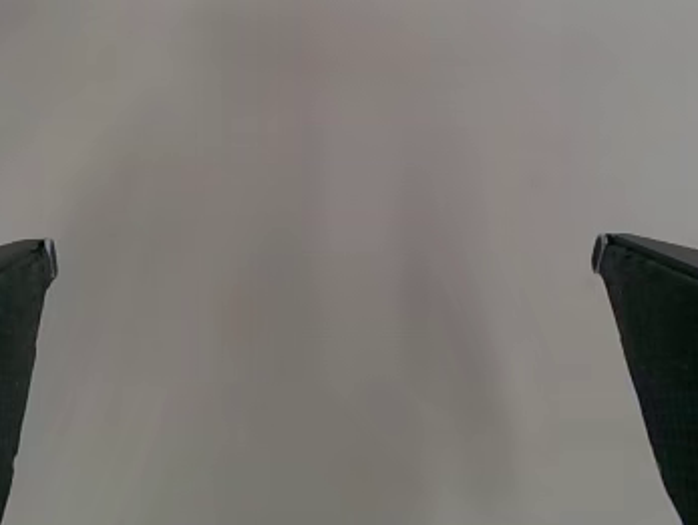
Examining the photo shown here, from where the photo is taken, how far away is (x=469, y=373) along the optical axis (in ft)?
0.562

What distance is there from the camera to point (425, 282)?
0.624 ft

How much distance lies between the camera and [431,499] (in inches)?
5.96

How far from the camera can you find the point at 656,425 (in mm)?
93

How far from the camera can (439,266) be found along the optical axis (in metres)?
0.194

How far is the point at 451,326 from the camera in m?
0.181

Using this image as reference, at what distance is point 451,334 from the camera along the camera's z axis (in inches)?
7.04
